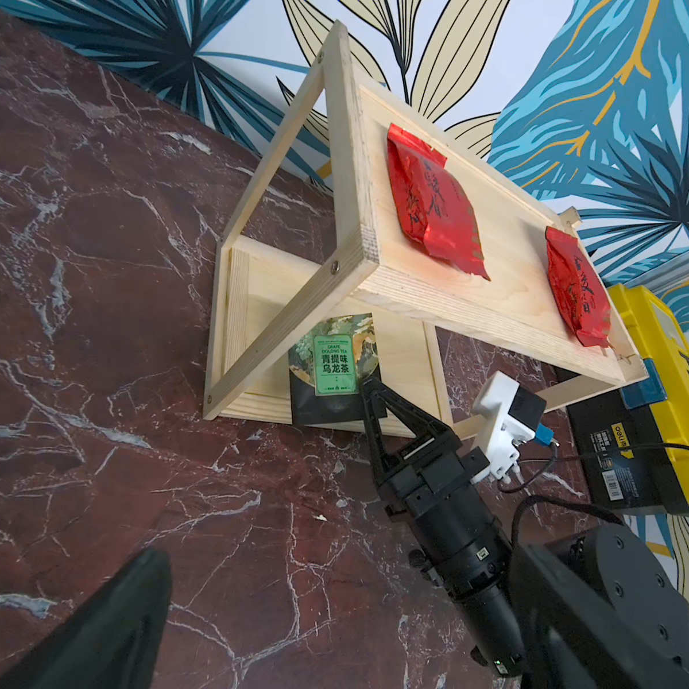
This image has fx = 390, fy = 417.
Shift the hand to face the red tea bag at x=434, y=209: how much over and up or down?
[A] 0.055 m left, 0.052 m down
[B] 0.055 m right, 0.052 m down
[C] 0.055 m left, 0.052 m up
[D] 0.055 m right, 0.052 m up
D
Compute the distance along the gripper's forward axis from the finger tips to the red tea bag at x=434, y=209.
[A] 0.316 m
[B] 0.090 m
[C] 0.592 m
[D] 0.169 m
D
